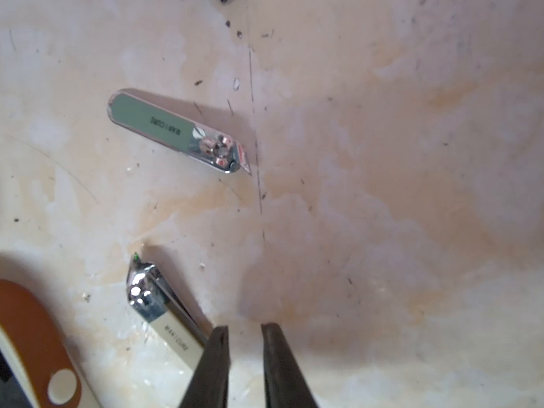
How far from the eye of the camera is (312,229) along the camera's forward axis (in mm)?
110

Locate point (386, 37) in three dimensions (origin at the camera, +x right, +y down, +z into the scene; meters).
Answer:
(0.042, -0.058, 0.103)

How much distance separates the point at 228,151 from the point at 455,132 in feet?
0.280

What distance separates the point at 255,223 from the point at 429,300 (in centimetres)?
7.5

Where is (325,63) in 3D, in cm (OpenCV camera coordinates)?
(2.0, -5.1, 10.4)

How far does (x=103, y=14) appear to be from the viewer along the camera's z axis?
0.326ft

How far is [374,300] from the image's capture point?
11.3 centimetres

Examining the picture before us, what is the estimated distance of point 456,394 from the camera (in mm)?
117

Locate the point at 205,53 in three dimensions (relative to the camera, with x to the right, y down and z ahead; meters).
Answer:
(-0.027, -0.056, 0.102)

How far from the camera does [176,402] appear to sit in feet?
0.381

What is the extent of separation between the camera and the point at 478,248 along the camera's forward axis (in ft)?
0.366

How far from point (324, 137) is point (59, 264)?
127 mm

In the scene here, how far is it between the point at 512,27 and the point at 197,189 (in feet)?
0.424

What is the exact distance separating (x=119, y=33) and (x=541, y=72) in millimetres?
161

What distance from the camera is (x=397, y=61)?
0.104m

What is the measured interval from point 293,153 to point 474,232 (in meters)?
0.075

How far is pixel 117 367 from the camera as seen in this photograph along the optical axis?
114mm

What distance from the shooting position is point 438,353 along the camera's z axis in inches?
4.54
